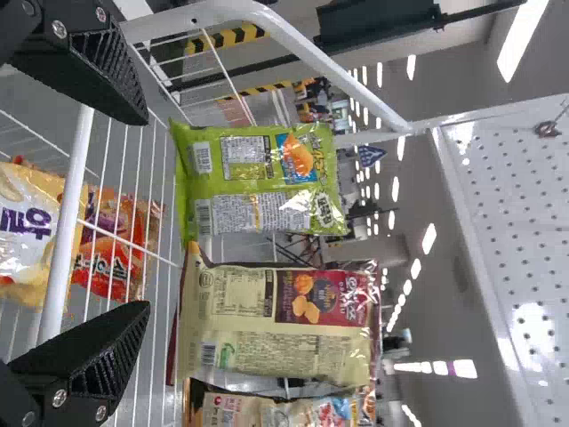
Query: Where in the image do you see a green bag, and how far from the camera (in mm)? Not visible? Then just say none.
Result: (259,177), 450 mm
Query: Not the pixel distance, the real one: how far is the spot at (187,339) from the spot at (468,116) in mm?
Result: About 472 mm
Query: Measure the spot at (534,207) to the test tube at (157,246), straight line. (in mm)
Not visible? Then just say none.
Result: none
Query: Tell me the distance from the camera to the spot at (507,332). (in mm)
Result: About 391 mm
Query: Point to the cream-and-maroon bag, then give the depth in mm. Not visible? Then just say none.
Result: (276,306), 382 mm
